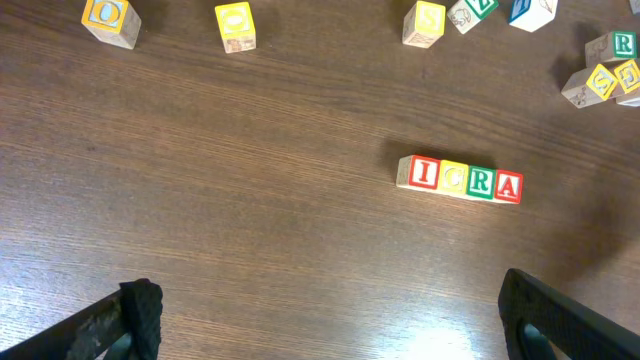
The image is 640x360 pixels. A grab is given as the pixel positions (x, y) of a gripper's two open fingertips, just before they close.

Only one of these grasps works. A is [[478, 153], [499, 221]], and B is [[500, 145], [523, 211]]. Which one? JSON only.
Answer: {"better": "A", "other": "slips"}

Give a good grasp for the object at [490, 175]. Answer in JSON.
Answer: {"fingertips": [[451, 206], [456, 156]]}

